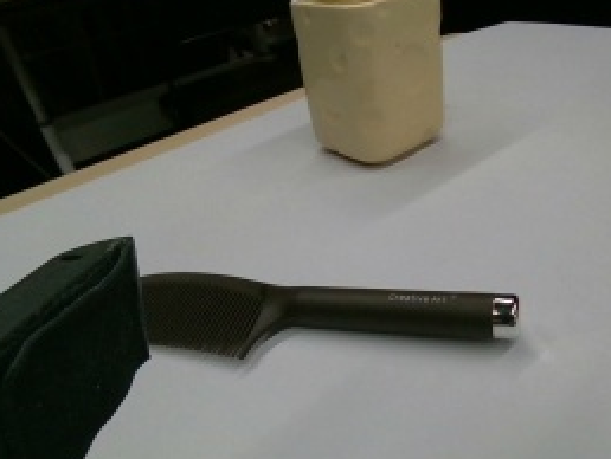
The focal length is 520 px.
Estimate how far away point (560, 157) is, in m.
0.349
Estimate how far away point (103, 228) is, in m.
0.350
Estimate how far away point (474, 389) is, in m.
0.198
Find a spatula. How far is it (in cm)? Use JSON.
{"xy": [330, 313], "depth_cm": 23.0}
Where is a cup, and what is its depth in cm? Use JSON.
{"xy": [370, 67], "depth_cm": 32.5}
